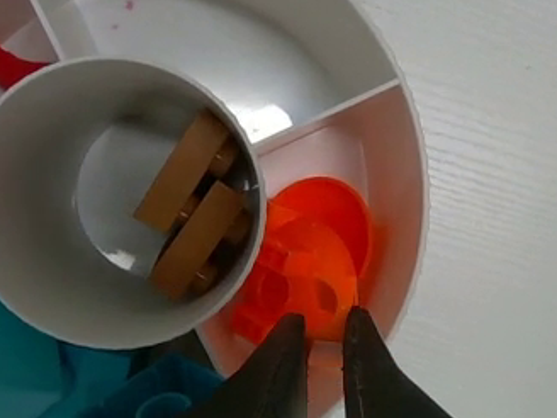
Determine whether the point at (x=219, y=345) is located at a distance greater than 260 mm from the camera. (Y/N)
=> N
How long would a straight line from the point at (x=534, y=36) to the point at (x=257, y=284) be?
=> roughly 161 mm
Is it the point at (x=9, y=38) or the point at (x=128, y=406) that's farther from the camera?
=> the point at (x=9, y=38)
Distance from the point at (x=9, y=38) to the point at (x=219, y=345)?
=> roughly 119 mm
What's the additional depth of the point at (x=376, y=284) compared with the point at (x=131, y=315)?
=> roughly 29 mm
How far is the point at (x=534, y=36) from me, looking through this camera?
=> roughly 269 mm
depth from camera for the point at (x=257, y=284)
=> roughly 198 mm
